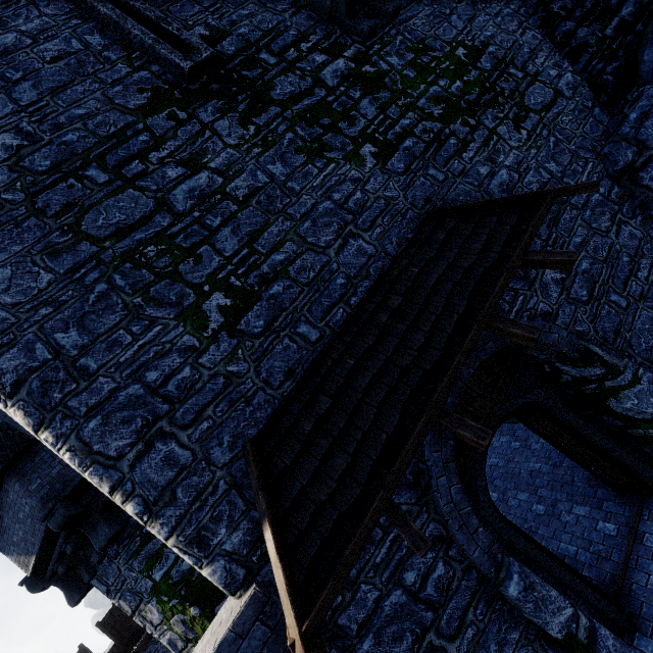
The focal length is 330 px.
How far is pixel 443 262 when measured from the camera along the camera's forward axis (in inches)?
174

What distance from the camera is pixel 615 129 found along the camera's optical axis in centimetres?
633

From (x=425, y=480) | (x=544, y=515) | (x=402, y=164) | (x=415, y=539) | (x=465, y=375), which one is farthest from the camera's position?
(x=544, y=515)

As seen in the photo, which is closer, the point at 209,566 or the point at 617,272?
the point at 209,566

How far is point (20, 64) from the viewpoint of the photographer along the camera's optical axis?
4.78m

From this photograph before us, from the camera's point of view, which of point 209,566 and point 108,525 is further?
point 108,525

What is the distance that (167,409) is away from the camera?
12.0ft

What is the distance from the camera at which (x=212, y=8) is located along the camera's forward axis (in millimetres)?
5785

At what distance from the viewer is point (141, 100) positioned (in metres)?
4.92

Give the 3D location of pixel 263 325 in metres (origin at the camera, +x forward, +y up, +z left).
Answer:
(4.14, 0.01, 0.80)

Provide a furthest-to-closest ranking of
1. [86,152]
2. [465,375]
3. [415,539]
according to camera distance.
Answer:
[86,152] > [465,375] > [415,539]

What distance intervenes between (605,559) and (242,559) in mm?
5763

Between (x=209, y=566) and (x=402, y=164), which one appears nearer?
(x=209, y=566)

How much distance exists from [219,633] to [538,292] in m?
5.83

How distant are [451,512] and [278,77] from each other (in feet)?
22.8

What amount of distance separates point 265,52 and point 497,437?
1090 cm

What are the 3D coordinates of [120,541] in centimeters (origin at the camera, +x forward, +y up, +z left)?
(731, -481, 460)

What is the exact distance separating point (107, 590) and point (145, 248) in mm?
9063

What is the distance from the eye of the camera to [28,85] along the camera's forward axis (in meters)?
4.69

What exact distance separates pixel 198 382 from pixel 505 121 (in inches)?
274

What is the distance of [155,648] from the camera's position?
14258 mm

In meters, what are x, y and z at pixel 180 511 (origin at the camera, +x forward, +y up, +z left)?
(3.42, -1.94, 1.53)

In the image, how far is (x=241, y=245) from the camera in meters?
4.44
